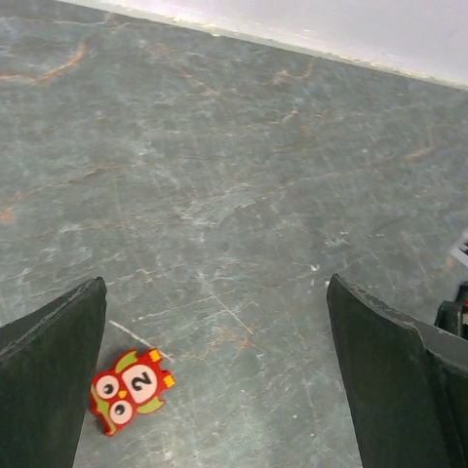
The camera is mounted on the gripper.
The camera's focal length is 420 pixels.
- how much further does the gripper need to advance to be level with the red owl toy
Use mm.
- In the gripper's forward direction, the gap from the tips to the red owl toy measures 46 mm.
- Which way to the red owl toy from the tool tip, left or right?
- Horizontally, the red owl toy is offset from the gripper to the left.
